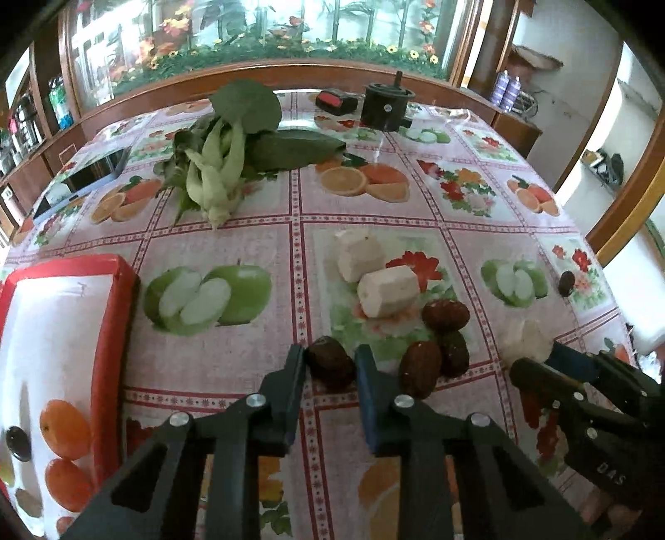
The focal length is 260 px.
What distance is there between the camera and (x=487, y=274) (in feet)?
0.57

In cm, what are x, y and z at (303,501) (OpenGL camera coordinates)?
(-1.2, -10.2, -8.9)

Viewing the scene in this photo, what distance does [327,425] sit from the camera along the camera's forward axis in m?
0.11

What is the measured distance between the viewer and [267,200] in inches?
7.38

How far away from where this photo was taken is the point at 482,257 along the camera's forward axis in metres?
0.18

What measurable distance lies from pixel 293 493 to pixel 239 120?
283 millimetres

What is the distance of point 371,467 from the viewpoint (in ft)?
0.33

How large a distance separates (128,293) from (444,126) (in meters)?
0.45

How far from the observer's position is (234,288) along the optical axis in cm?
14.5

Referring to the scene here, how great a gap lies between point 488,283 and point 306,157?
194 mm

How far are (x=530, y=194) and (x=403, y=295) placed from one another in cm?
28.4

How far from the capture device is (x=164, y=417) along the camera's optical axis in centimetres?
10.0

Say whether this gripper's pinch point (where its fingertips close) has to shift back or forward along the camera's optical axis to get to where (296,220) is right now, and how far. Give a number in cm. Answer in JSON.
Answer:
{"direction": "forward", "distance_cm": 4.8}

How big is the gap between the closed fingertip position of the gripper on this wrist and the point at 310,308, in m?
0.03

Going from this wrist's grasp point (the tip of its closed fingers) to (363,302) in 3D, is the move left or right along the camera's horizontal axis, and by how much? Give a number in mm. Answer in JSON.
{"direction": "right", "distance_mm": 20}

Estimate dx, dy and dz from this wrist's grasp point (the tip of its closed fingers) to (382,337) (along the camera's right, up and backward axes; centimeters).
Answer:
(3.0, 0.6, -0.8)

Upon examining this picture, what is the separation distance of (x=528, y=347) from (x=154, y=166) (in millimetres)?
361

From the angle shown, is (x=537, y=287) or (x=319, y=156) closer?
(x=537, y=287)

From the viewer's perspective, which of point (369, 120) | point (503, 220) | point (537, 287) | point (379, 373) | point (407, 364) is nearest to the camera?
point (379, 373)

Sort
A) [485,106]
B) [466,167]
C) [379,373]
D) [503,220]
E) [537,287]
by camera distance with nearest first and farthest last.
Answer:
1. [379,373]
2. [537,287]
3. [503,220]
4. [466,167]
5. [485,106]

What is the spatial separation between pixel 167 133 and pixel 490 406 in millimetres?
451

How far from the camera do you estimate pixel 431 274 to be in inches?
6.57

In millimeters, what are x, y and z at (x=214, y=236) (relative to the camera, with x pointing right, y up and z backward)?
(-80, 35, -164)

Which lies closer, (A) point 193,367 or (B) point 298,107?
(A) point 193,367

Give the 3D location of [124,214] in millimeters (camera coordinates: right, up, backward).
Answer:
(-189, 66, -173)

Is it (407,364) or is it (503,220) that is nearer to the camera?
(407,364)

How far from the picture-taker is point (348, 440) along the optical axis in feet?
0.35
